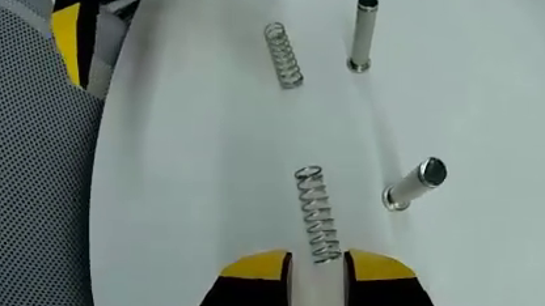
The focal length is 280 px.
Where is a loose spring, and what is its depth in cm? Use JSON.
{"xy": [319, 212], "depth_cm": 14.8}
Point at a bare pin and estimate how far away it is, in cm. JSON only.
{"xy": [412, 182], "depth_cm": 10.7}
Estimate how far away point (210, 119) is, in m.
0.18
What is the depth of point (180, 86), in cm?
18.9
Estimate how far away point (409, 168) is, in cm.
15.6
